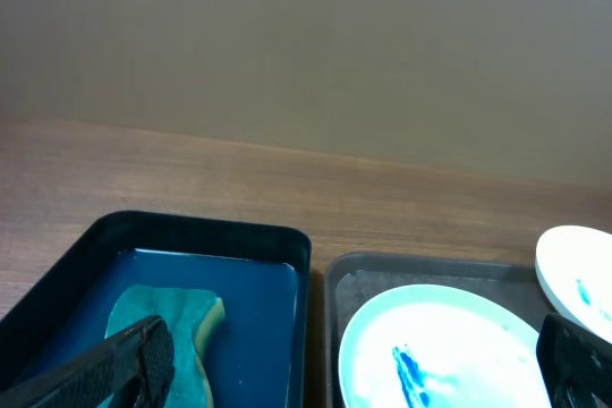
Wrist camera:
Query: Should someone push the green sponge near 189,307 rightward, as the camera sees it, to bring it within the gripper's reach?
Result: yes
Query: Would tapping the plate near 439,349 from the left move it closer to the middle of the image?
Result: no
